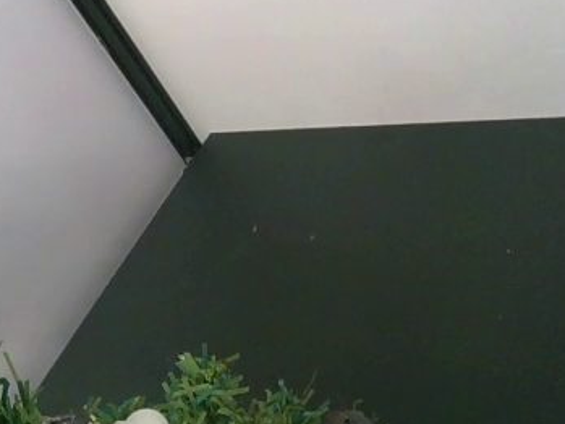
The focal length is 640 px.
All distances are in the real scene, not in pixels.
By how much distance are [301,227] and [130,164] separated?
327 mm

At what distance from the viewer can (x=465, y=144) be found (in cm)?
73.6

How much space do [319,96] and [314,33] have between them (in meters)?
0.098

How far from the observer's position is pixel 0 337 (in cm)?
77.7

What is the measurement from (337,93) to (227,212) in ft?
0.678

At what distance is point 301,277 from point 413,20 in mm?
295

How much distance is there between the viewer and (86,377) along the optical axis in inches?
28.85

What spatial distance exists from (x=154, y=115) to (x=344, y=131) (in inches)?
12.04

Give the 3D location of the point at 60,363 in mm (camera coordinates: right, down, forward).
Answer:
(-282, 193, 773)

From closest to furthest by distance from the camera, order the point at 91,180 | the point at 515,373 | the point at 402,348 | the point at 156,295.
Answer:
the point at 515,373, the point at 402,348, the point at 156,295, the point at 91,180

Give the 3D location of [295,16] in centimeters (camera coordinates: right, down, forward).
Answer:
(1.3, -22.5, 74.5)

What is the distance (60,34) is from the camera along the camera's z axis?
0.829 metres

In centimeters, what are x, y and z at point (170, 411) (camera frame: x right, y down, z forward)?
(-4.1, 7.3, 22.5)

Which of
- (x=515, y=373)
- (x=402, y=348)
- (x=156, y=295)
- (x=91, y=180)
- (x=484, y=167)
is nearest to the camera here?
(x=515, y=373)

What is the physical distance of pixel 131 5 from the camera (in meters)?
0.840

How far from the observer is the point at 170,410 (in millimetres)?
226

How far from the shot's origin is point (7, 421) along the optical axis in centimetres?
14.2

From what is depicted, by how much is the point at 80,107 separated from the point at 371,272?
0.470m

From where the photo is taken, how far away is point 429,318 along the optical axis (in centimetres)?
60.0

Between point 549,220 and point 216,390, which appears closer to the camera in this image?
point 216,390

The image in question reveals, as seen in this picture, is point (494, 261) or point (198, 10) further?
point (198, 10)

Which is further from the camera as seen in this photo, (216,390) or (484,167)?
(484,167)

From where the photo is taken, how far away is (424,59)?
2.364 ft
